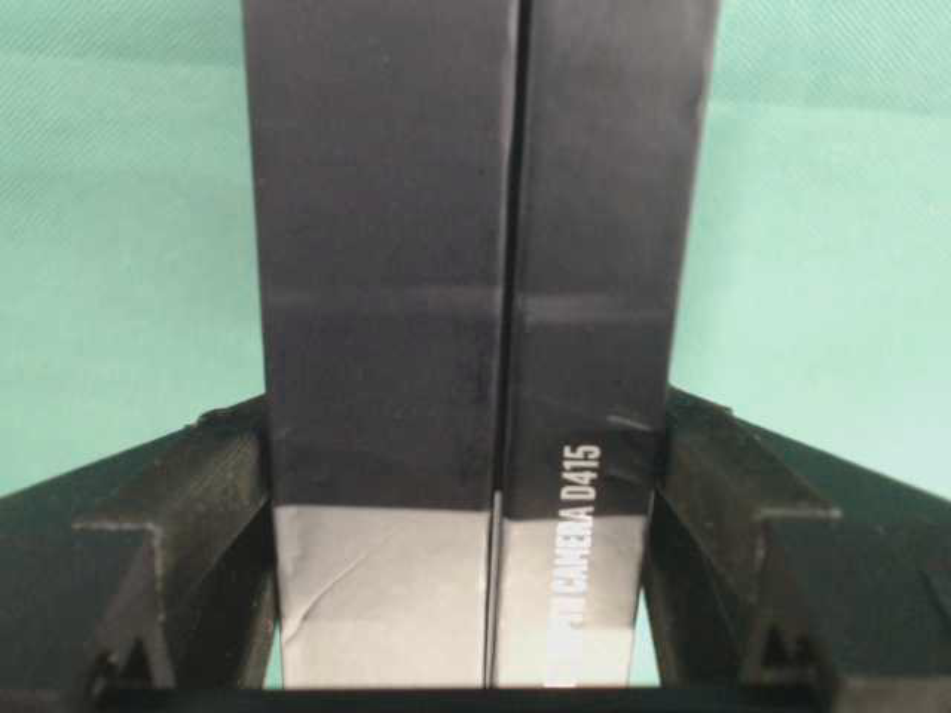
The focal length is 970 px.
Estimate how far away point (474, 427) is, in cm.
12.2
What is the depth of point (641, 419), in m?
0.121
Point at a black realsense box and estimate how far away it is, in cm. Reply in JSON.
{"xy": [384, 97], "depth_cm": 10.5}
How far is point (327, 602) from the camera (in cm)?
13.4
